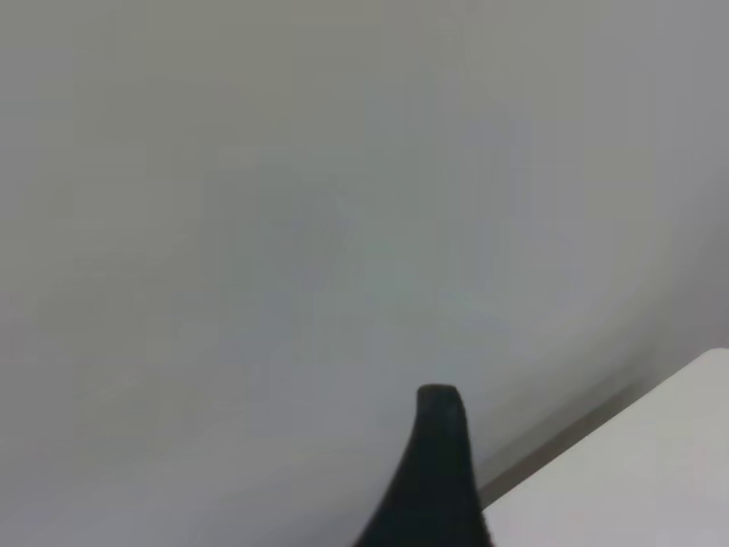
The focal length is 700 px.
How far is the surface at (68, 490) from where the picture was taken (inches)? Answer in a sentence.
Measured from the camera, the surface at (68, 490) is 14.0 inches away.
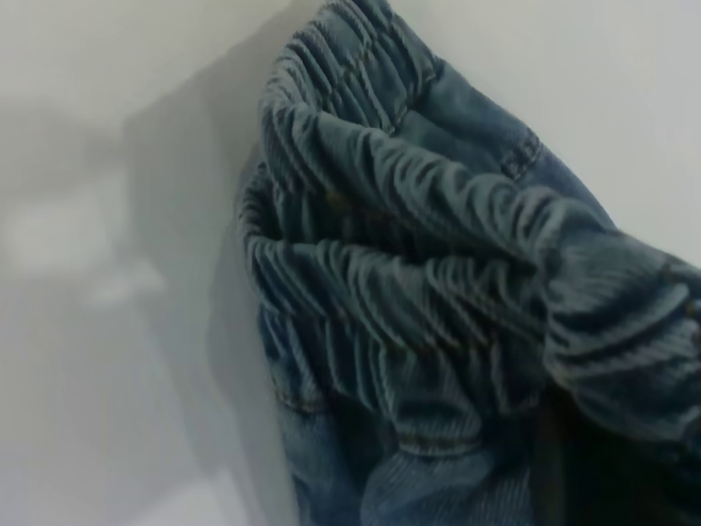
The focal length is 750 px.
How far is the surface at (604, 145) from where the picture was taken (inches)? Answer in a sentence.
Measured from the camera, the surface at (604, 145) is 13.8 inches away.
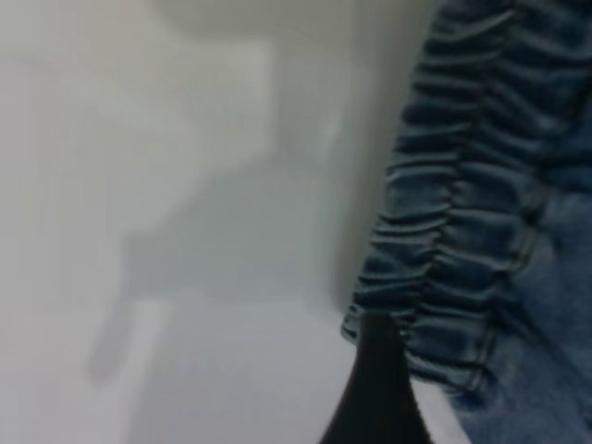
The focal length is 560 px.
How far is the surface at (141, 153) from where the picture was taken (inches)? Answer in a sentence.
Measured from the camera, the surface at (141, 153) is 6.4 inches away.
